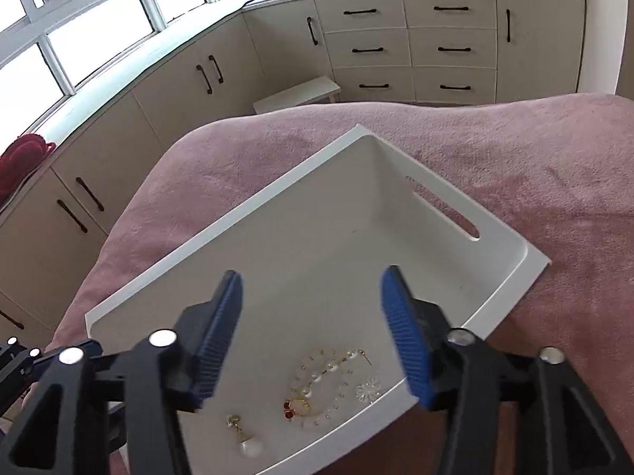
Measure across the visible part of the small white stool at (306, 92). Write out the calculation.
Physical size ≈ 35.0 cm
Endpoints: (259, 100), (340, 87)
Size in pixels = √((340 - 259)² + (100 - 87)²) = 82 px
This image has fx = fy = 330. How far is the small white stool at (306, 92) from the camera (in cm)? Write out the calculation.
Depth = focal length · physical size / size in pixels = 330 · 35.0 / 82 = 140.9 cm
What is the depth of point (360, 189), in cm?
28.6
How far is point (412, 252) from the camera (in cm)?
28.2
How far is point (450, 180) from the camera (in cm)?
30.5
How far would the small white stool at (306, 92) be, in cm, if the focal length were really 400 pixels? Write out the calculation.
Depth = focal length · physical size / size in pixels = 400 · 35.0 / 82 = 170.7 cm
